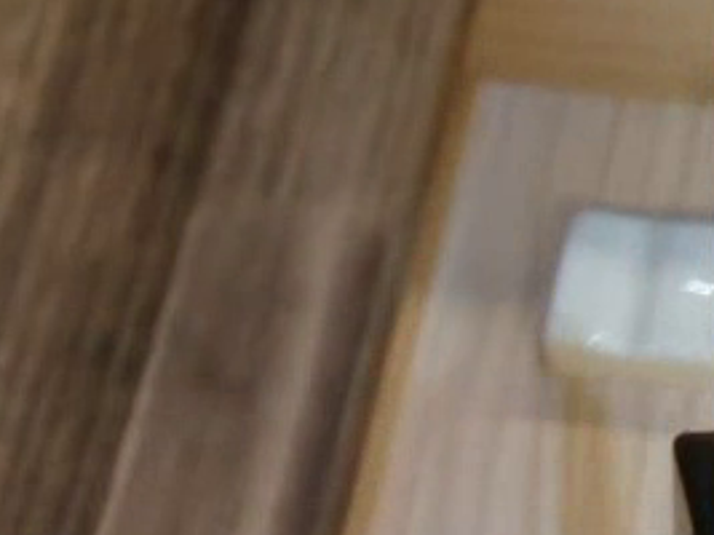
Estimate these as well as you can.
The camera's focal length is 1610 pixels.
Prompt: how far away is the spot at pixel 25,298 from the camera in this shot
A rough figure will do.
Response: The camera sees the spot at pixel 25,298 at a depth of 38 centimetres.

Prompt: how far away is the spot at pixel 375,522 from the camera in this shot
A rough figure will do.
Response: The camera sees the spot at pixel 375,522 at a depth of 45 centimetres.

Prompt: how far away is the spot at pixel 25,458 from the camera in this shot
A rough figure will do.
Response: The camera sees the spot at pixel 25,458 at a depth of 37 centimetres.

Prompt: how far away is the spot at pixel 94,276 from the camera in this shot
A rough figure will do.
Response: The camera sees the spot at pixel 94,276 at a depth of 38 centimetres.

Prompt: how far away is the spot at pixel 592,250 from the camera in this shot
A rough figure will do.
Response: The camera sees the spot at pixel 592,250 at a depth of 44 centimetres.

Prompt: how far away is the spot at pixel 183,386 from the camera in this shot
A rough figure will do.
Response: The camera sees the spot at pixel 183,386 at a depth of 36 centimetres.

